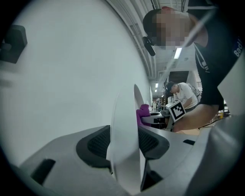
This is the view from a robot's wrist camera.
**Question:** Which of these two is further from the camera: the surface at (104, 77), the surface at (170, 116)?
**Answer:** the surface at (104, 77)

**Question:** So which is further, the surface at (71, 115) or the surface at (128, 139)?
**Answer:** the surface at (71, 115)

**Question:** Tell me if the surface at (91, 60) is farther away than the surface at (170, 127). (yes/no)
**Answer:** yes

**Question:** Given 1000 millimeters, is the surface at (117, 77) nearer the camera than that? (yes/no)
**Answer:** yes

